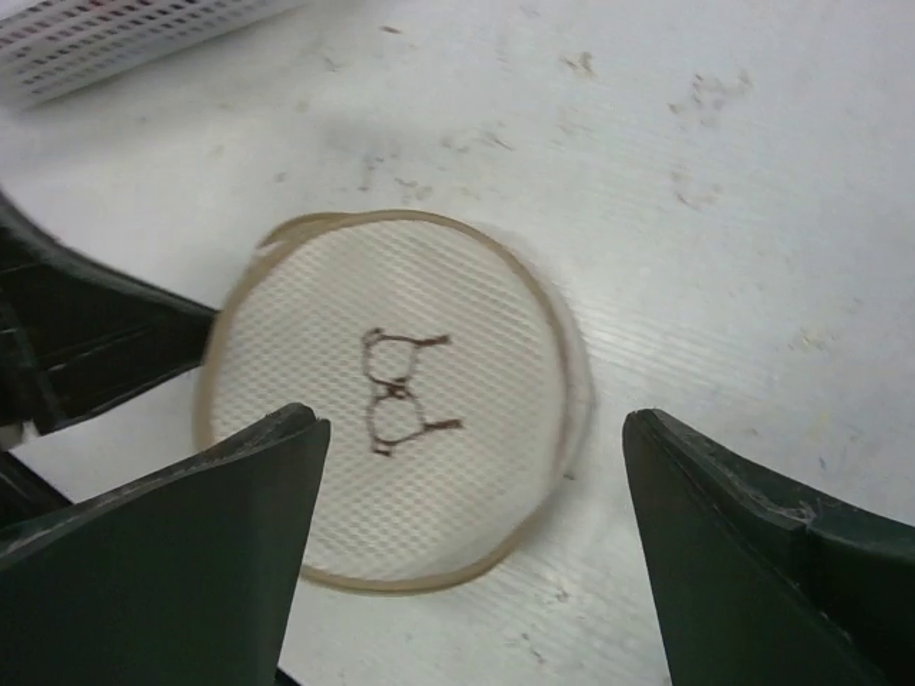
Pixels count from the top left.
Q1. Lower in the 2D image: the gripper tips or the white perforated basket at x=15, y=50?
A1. The gripper tips are lower in the 2D image.

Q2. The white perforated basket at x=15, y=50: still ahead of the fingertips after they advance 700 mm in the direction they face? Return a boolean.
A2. False

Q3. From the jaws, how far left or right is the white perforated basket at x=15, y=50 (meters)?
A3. Roughly 0.291 m left.

